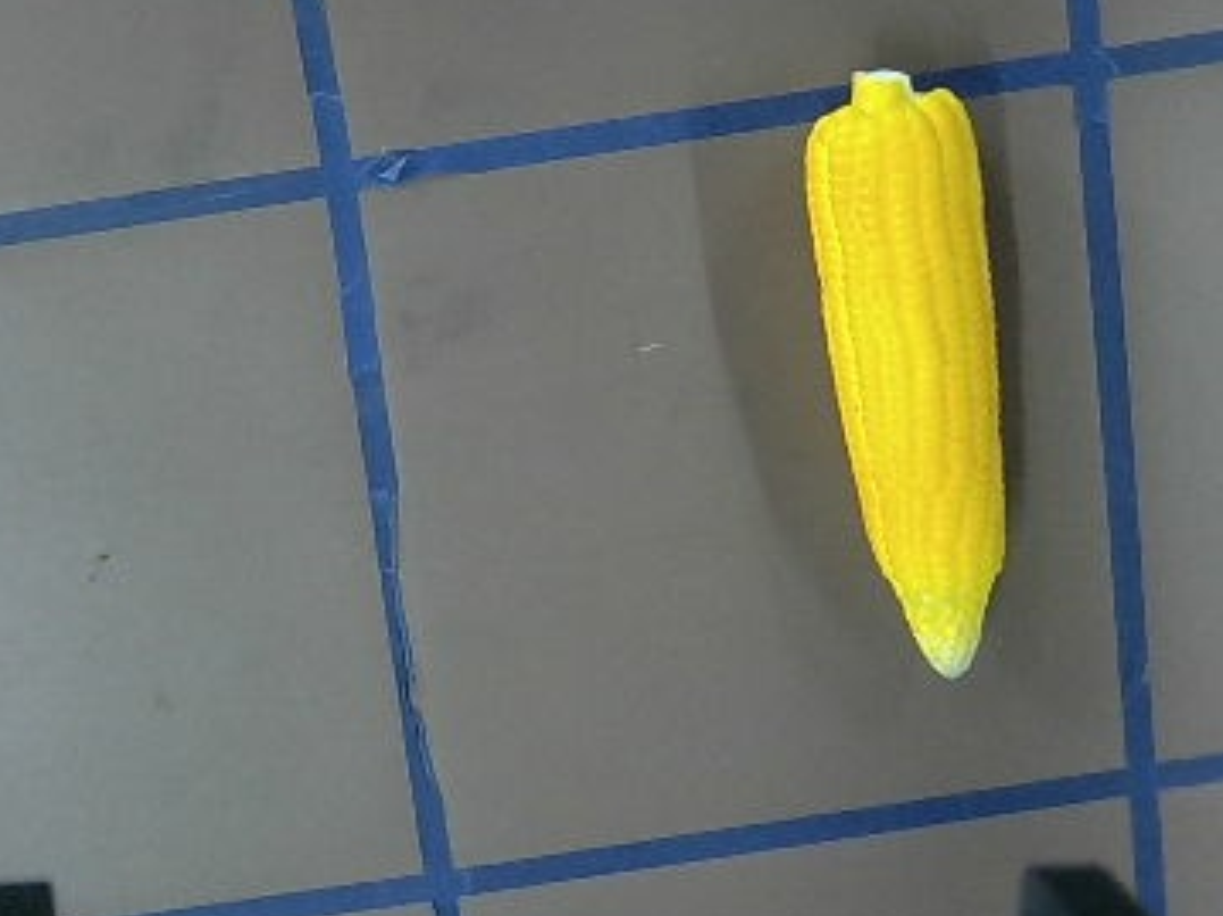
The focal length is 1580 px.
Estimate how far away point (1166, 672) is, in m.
0.524
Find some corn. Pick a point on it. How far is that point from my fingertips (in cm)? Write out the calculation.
Where the fingertips would meet: at (530, 912), depth: about 16.0 cm
Corn: at (894, 168), depth: about 45.2 cm
Forward = object depth - fingertip depth = 45.2 - 16.0 = 29.2 cm
Right of the fingertips: about 12.6 cm
Down from the fingertips: about -10.8 cm
Total distance = sqrt(forward^2 + right^2 + down^2) = sqrt(29.2^2 + 12.6^2 + (-10.8)^2) = 33.6 cm
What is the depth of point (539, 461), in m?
0.509
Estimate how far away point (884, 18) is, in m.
0.489
